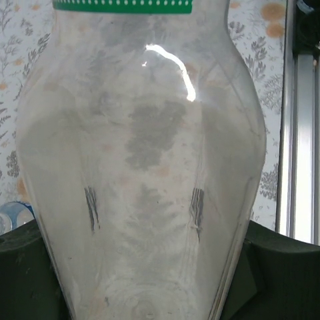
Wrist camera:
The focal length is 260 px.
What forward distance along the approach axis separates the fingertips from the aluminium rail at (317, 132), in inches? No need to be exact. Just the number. 8
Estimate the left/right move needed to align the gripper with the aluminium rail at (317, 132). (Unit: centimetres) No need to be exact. right by 25
